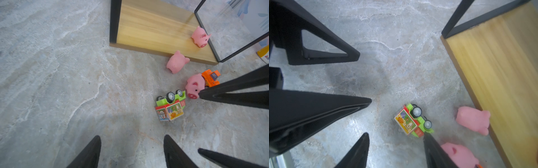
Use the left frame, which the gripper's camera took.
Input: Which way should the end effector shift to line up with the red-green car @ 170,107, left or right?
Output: right
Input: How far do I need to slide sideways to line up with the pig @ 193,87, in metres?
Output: 0.119 metres right
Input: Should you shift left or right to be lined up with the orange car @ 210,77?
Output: right
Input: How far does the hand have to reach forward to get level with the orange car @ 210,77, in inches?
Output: about 4.9 inches
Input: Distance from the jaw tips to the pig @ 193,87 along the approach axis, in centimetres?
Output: about 9.7 centimetres
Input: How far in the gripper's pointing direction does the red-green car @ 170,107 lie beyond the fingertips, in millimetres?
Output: about 50 millimetres
